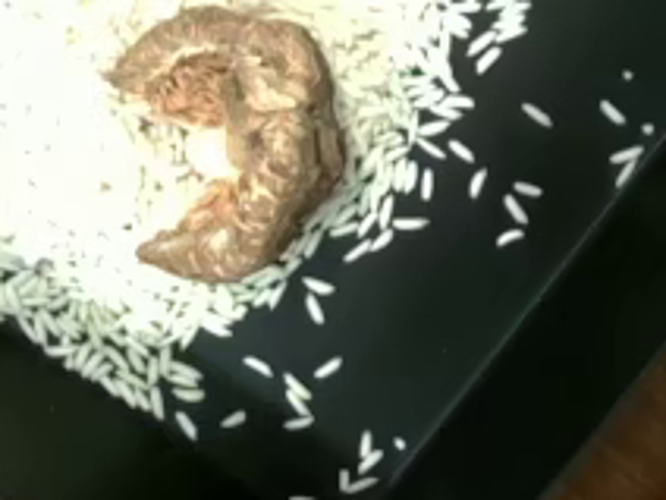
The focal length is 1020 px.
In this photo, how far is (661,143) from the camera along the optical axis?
20.4cm

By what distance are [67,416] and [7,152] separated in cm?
5.1

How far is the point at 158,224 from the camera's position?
0.673 feet

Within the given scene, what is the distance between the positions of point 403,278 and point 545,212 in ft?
0.105

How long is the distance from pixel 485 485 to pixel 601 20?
95 mm

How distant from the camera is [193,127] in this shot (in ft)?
0.648

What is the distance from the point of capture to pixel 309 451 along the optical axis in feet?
0.715

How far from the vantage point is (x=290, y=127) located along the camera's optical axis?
6.93 inches

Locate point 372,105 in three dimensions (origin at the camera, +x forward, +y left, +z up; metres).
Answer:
(0.202, -0.008, 0.028)

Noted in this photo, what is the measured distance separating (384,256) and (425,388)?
0.030 metres

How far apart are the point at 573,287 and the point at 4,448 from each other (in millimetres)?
112

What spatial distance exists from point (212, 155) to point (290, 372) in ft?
0.156

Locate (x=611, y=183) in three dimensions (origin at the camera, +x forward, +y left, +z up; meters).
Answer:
(0.206, -0.058, 0.014)

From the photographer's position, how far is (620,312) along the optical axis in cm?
19.0

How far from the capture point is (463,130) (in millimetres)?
203

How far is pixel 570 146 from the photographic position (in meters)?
0.204

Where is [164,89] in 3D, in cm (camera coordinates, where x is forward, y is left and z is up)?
(18.3, 2.8, 2.7)

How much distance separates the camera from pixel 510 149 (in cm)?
20.4
